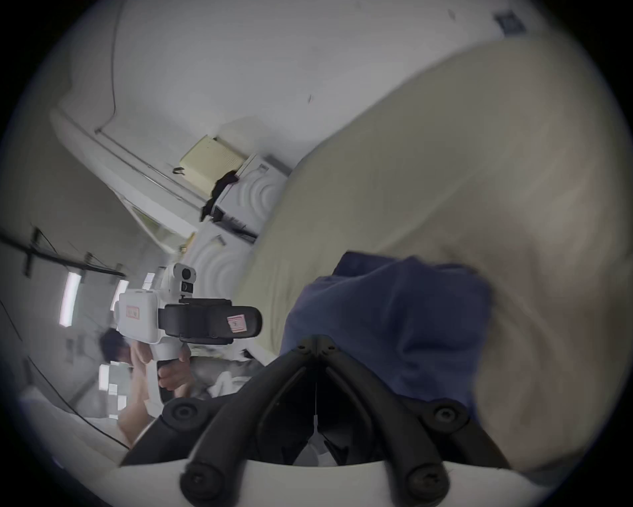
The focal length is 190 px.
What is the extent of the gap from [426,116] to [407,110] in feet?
0.445

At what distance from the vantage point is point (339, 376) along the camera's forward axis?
67 mm

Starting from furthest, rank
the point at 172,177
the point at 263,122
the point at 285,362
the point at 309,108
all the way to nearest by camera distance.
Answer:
the point at 172,177 → the point at 263,122 → the point at 309,108 → the point at 285,362

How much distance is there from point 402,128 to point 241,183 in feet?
3.627

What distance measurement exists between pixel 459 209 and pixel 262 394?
228 mm

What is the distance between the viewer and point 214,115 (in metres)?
1.139

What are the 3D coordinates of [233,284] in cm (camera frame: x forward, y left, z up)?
(104.2, 49.1, -18.5)

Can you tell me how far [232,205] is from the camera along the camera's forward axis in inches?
43.95

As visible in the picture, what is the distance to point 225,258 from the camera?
1044mm

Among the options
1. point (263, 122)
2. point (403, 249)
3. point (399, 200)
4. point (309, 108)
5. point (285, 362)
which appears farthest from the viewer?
point (263, 122)

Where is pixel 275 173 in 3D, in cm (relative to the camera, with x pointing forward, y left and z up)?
(134.7, 31.4, 61.5)

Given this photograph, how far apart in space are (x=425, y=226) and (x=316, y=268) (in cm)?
21.6

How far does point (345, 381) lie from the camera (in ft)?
0.207

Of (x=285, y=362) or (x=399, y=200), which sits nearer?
(x=285, y=362)

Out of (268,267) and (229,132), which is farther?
(229,132)

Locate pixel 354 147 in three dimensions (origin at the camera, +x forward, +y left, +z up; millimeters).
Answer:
(553, -123, 347)

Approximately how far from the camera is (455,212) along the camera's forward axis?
0.168 metres

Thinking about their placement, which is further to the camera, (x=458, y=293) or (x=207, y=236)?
(x=207, y=236)

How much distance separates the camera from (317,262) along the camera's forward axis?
0.370 meters

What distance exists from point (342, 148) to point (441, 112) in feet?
1.497

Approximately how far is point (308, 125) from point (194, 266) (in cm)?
114.3

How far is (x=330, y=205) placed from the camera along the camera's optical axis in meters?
0.458

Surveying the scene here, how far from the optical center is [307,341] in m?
0.094
